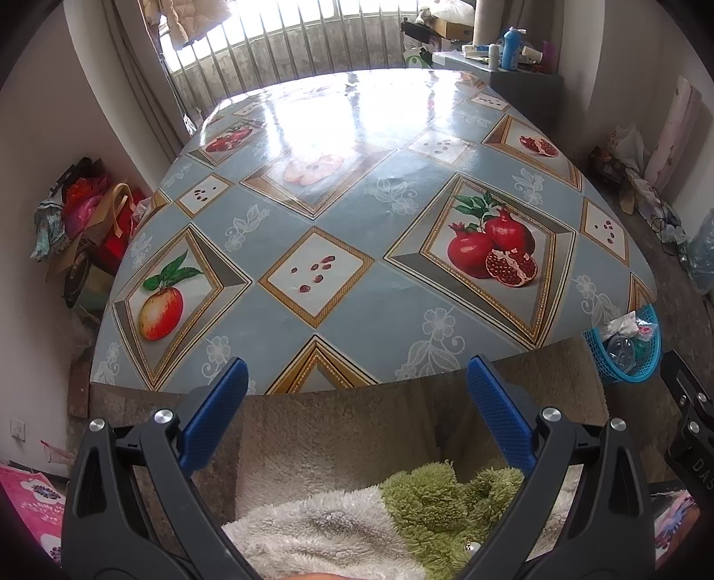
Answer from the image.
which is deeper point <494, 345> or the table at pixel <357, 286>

The table at pixel <357, 286>

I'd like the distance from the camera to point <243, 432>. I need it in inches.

7.0 in

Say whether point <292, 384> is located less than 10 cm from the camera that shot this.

No

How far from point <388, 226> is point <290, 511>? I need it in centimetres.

23.7 cm

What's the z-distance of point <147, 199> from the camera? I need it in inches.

35.8 in

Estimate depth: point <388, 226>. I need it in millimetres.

225 mm

